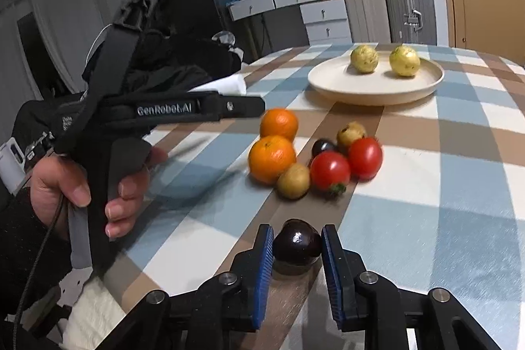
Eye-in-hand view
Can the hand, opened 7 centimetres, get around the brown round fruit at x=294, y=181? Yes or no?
Yes.
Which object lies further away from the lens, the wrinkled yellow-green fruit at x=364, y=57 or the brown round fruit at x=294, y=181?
wrinkled yellow-green fruit
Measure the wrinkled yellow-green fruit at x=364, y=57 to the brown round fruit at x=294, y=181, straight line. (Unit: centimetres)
28.0
